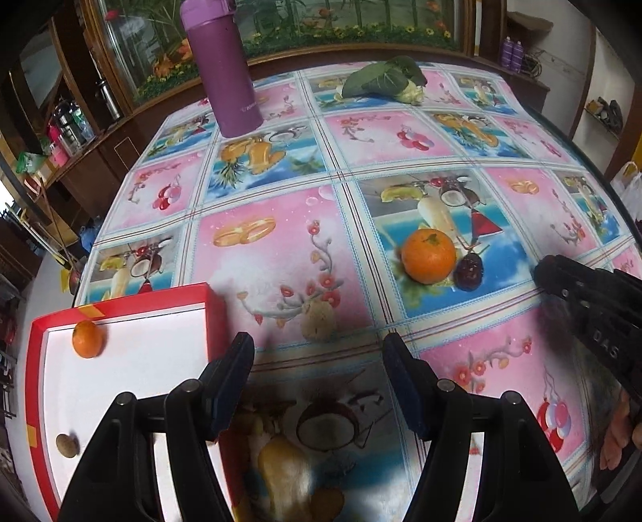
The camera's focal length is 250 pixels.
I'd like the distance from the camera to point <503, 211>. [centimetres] Estimated at 17.5 centimetres.
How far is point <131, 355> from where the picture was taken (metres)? Point <131, 355> sits about 0.139 metres away.
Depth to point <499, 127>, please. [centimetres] That's 26.0 centimetres.
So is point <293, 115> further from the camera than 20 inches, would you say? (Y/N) N.
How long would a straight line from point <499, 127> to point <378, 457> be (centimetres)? approx 44.2 centimetres
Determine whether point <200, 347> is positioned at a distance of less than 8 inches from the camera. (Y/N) Y.
